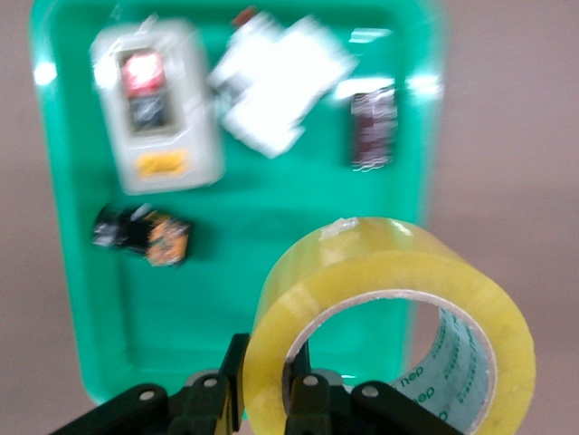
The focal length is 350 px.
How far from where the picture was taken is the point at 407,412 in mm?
98

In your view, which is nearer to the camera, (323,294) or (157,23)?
(323,294)

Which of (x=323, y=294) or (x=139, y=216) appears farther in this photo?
(x=139, y=216)

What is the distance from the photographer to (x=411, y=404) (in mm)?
103

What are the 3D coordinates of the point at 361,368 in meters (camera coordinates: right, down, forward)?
(0.061, 0.130, 0.310)

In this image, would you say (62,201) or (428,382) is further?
(62,201)

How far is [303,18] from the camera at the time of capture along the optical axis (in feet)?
0.769

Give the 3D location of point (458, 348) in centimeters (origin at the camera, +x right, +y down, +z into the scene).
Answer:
(7.6, 5.8, 15.9)

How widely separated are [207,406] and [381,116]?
200 millimetres

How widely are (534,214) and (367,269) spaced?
0.749ft

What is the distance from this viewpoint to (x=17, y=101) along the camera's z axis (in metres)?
0.260

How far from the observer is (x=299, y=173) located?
0.269 meters

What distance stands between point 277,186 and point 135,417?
0.194 meters

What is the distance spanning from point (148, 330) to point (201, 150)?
178mm

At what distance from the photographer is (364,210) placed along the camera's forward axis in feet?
0.903

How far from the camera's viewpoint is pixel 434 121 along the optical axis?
10.14 inches

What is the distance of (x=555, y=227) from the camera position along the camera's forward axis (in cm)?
27.6

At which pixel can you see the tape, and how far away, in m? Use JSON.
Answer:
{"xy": [388, 307], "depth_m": 0.274}
